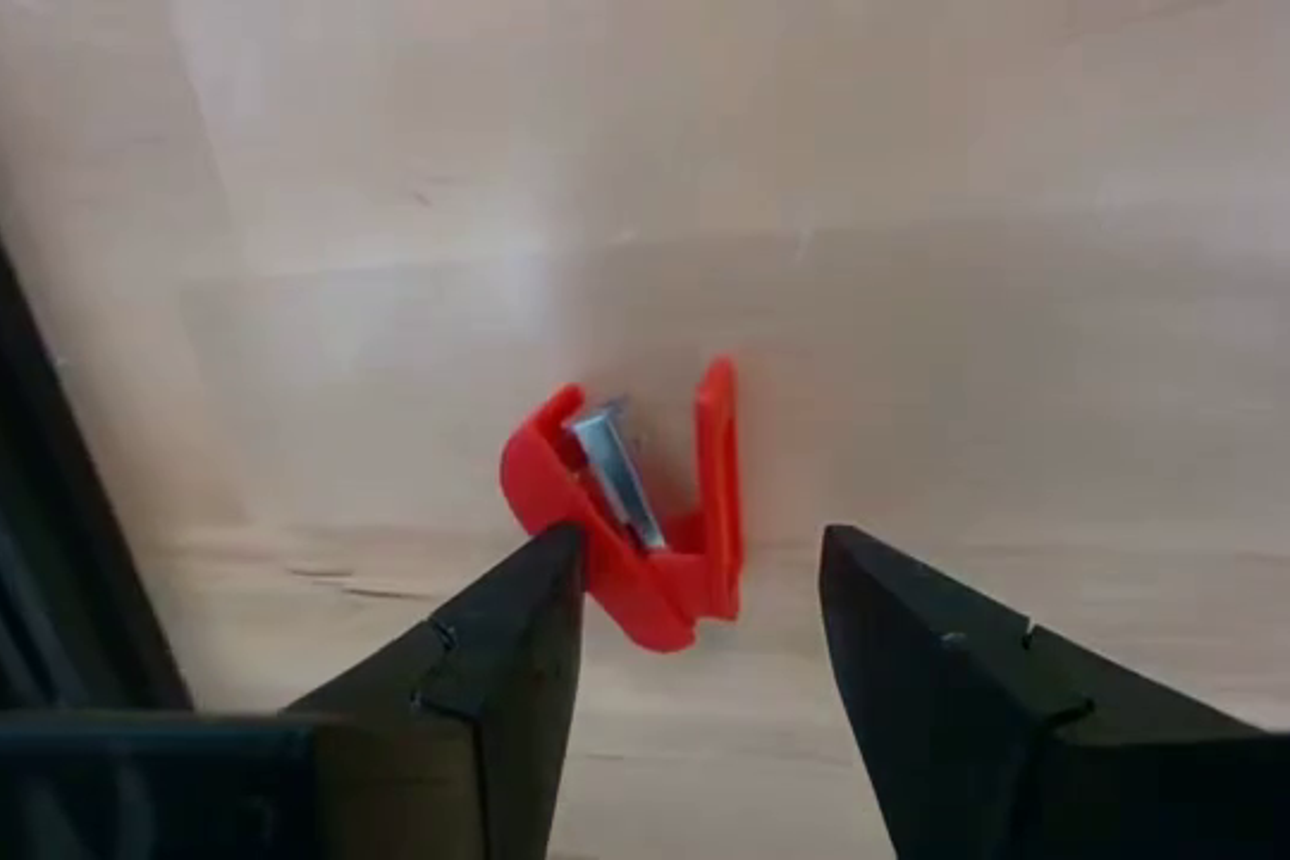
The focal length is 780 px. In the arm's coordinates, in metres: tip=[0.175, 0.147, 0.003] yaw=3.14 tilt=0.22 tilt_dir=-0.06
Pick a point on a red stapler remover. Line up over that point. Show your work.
Red stapler remover: at (636, 505)
Going straight down, the gripper lands at: (701, 566)
Error right in the image ≈ -0.010 m
Error up in the image ≈ 0.008 m
Image right, in the arm's axes = (cos(yaw), sin(yaw)) = (cos(3.14), sin(3.14)) = (-1.000, 0.002)
Image up, in the arm's axes = (-sin(yaw), cos(yaw)) = (-0.002, -1.000)
Move = error right * image right + error up * image up = -0.010 * (-1.000, 0.002) + 0.008 * (-0.002, -1.000) = (0.010, -0.008) m
New position = tip + move = (0.175, 0.147) + (0.010, -0.008) = (0.185, 0.139) m
Length of the move = sqrt(0.010^2 + (-0.008)^2) = 0.013 m
Already lined up (within 0.02 m)? 0.013 < 0.02, so yes
